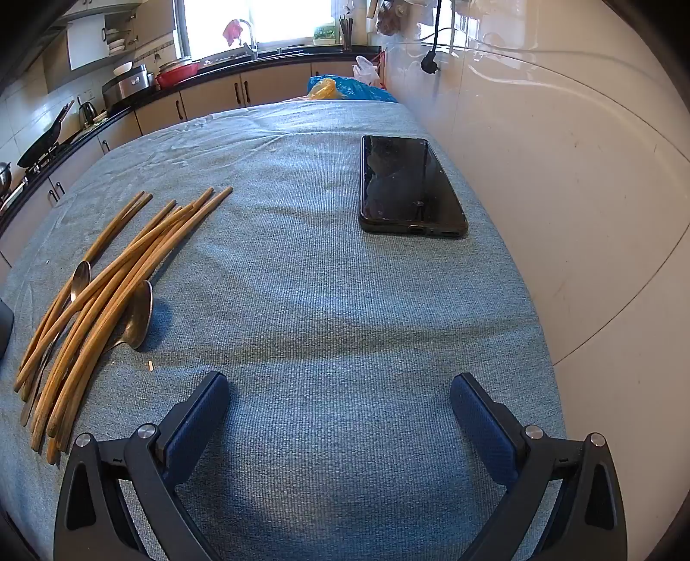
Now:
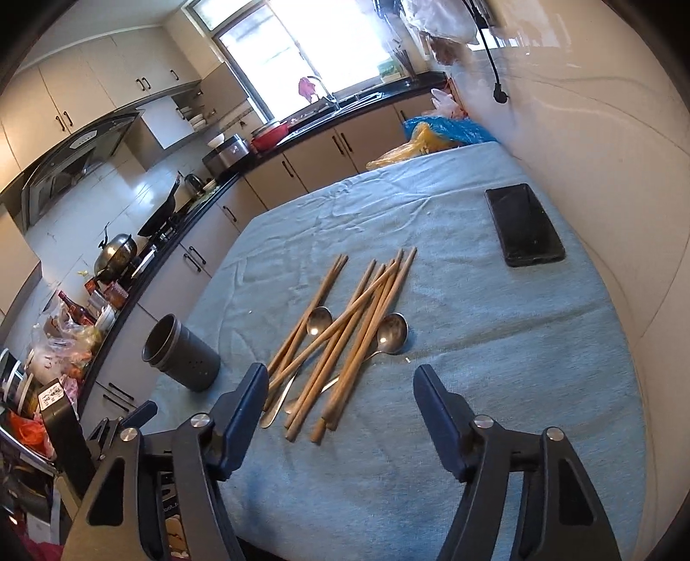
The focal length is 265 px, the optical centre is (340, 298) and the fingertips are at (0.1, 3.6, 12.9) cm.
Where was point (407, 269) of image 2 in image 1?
[204, 215]
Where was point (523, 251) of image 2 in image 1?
[394, 213]
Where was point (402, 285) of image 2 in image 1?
[186, 237]
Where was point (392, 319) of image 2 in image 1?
[142, 289]
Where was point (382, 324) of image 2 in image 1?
[135, 296]
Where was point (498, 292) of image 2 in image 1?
[331, 268]
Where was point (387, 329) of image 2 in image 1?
[136, 306]
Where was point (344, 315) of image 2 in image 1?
[101, 276]
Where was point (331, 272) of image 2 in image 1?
[121, 213]
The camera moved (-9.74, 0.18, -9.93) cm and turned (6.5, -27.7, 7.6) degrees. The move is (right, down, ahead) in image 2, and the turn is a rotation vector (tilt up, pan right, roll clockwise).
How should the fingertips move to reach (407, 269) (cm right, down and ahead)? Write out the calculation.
Same point in image 1: (204, 215)
Lens distortion: too large to triangulate
Depth by eye ~ 31.7 cm
Right of the camera ~ 8.3 cm
Down from the camera ~ -3.6 cm
Offset = (right, down, depth) - fingertips = (8.3, -3.6, 31.7) - (0.1, 3.6, 12.9) = (8.2, -7.2, 18.8) cm
Between the fingers? no
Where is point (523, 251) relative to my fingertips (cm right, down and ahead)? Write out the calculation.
Same point in image 1: (394, 213)
Lens distortion: too large to triangulate
Depth by eye ~ 24.1 cm
Right of the camera ~ 20.5 cm
Down from the camera ~ -5.2 cm
Offset = (right, down, depth) - fingertips = (20.5, -5.2, 24.1) - (0.1, 3.6, 12.9) = (20.4, -8.8, 11.2) cm
Between the fingers? no
